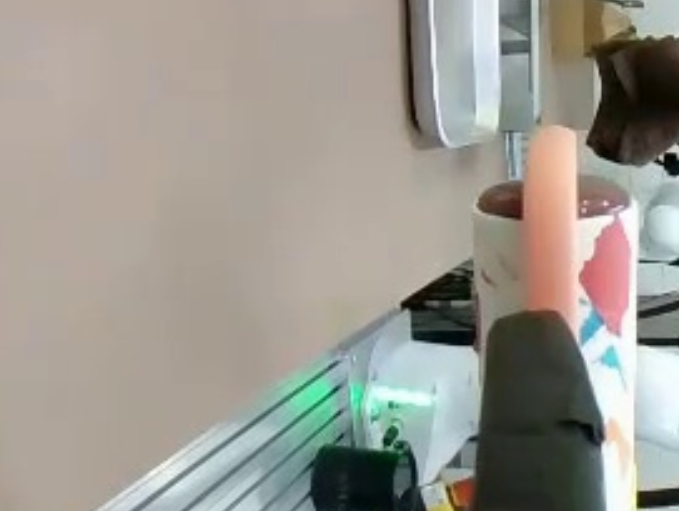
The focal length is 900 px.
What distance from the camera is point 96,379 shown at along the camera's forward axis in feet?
1.362

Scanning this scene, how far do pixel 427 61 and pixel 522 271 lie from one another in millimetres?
688

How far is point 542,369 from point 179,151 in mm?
366

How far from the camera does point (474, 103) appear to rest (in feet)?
3.567

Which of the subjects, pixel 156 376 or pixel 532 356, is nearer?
pixel 532 356

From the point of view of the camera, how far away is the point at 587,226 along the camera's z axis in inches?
7.89

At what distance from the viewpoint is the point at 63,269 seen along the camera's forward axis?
1.296 ft

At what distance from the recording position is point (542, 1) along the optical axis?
221.3 cm

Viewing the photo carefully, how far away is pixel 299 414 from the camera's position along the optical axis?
97.2 cm

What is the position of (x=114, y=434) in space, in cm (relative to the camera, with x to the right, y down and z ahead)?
(-11.1, 8.3, 42.7)

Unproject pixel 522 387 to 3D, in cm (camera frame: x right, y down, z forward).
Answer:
(3.0, 2.1, 14.4)

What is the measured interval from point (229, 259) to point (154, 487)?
25.0 centimetres

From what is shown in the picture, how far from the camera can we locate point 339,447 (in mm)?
1008

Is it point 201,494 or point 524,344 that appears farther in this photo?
point 201,494

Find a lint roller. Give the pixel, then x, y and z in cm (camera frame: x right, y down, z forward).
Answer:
(572, 296), at (4.9, 0.8, 18.5)

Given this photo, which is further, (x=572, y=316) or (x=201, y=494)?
(x=201, y=494)

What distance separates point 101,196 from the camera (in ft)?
1.382

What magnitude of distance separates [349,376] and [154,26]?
67.6cm
